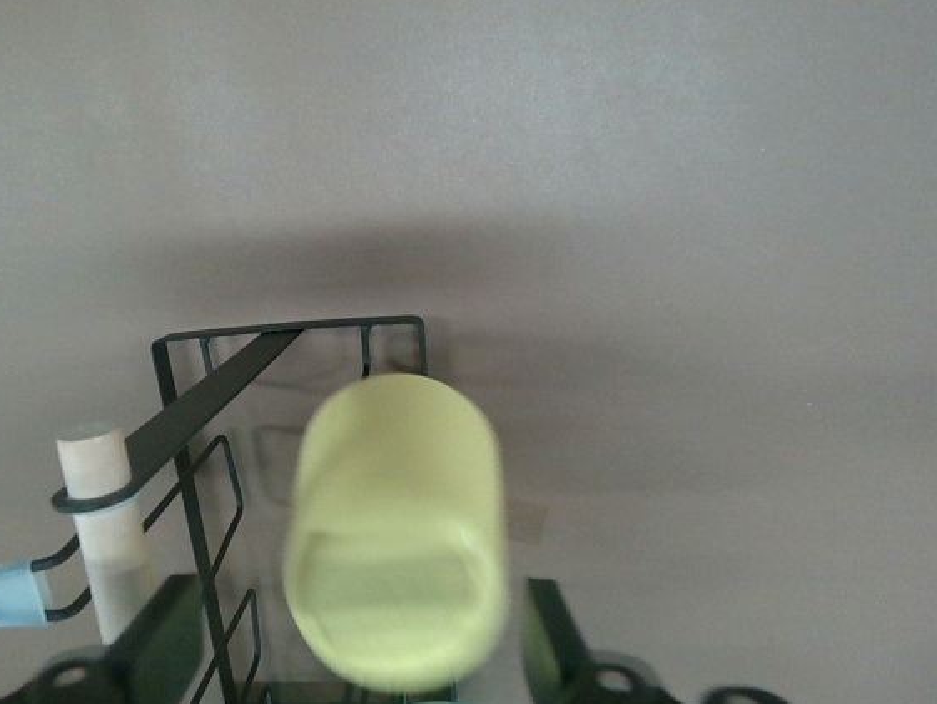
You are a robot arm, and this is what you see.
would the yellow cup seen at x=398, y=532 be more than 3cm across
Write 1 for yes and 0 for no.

1

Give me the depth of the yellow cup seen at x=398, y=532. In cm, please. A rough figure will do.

18cm.

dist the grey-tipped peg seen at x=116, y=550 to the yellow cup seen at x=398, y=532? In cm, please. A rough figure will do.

7cm.

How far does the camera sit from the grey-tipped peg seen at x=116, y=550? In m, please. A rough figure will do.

0.15m.

